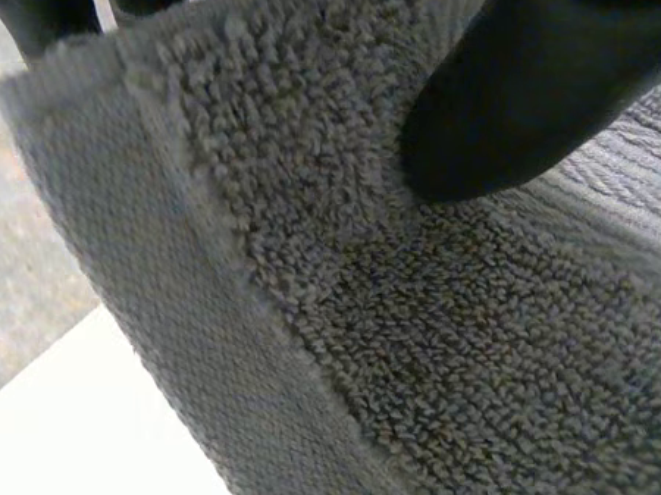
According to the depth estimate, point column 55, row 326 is 0.524 m from the camera.
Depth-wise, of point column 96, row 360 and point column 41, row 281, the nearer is point column 96, row 360.
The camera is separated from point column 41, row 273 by 0.512 m.
